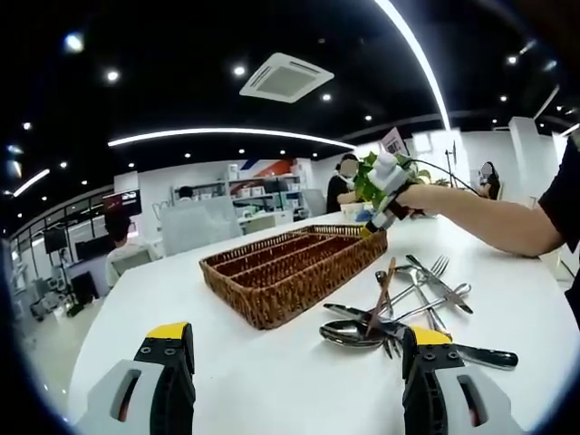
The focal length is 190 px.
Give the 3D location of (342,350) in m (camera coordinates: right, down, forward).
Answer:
(0.036, 0.102, 0.146)

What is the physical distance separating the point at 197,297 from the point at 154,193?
4846 mm

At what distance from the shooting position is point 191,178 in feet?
13.650

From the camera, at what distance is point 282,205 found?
4.099 metres

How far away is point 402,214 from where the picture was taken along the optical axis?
34.1 cm

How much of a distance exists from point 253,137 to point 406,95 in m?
3.467

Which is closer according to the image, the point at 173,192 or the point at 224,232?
the point at 224,232

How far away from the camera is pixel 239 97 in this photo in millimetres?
2222

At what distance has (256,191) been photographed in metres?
4.481

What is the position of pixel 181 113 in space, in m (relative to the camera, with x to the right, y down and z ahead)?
(-1.892, -1.909, 2.134)

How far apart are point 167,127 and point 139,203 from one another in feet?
5.074

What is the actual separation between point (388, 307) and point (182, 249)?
94.3 centimetres

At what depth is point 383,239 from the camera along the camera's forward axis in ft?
1.242

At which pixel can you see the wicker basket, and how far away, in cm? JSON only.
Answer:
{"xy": [290, 262], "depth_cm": 31.4}

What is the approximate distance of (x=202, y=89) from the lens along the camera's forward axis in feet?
5.757

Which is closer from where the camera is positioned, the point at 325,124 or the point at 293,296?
the point at 293,296

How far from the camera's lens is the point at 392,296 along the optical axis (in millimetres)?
212

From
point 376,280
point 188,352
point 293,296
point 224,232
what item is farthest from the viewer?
point 224,232
